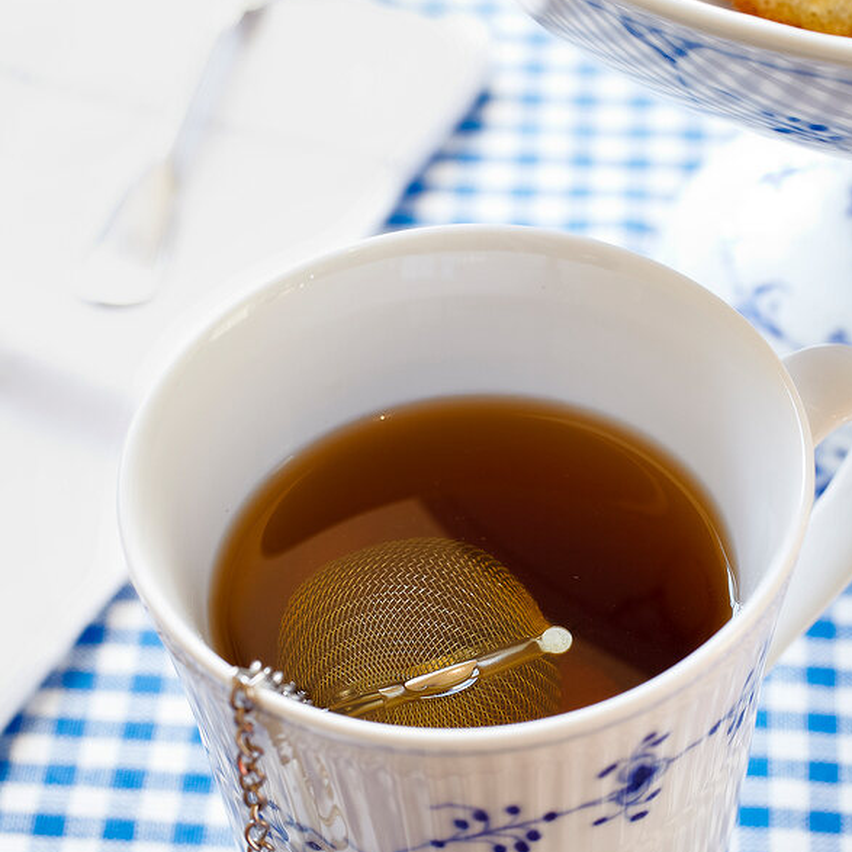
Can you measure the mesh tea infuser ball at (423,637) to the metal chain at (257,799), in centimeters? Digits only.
3.9
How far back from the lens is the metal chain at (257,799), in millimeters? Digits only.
274
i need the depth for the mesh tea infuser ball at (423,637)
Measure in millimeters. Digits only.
302
